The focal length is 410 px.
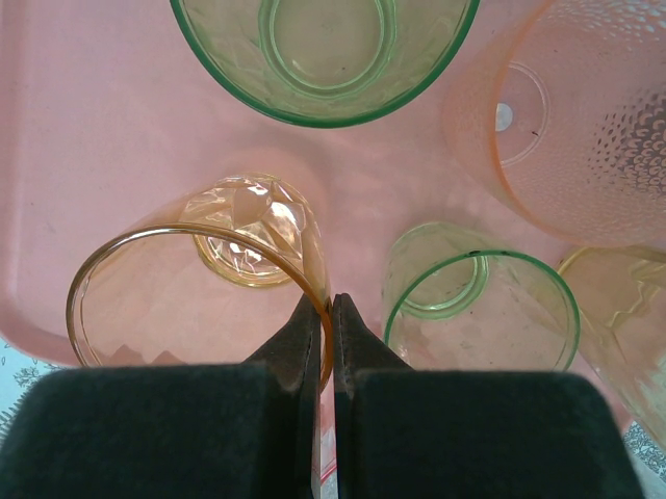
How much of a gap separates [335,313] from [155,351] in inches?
3.03

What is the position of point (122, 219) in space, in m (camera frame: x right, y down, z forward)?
(-0.114, -0.015, 0.217)

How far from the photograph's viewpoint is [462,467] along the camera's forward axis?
1.20 inches

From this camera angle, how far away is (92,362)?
132 mm

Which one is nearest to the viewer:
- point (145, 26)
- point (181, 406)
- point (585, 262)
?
point (181, 406)

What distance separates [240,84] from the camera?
116mm

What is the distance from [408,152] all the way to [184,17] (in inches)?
4.98

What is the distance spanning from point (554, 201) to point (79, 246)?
0.771 ft

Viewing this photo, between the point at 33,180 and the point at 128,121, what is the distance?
0.061 metres

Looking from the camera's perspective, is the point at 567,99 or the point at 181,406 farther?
the point at 567,99

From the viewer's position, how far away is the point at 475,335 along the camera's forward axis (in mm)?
220

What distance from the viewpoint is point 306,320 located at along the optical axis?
0.111 metres

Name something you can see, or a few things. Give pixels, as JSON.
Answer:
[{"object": "small green glass", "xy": [479, 301]}, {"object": "large green glass", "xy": [322, 52]}, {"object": "dotted pink glass", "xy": [583, 125]}, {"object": "amber glass", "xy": [198, 281]}]

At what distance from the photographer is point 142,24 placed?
0.187m

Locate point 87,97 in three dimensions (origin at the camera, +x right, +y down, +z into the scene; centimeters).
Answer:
(-12.0, -7.3, 19.7)

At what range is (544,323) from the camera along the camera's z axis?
0.557 ft

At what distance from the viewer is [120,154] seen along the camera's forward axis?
0.206 m

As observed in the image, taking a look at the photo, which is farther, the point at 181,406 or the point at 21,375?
the point at 21,375
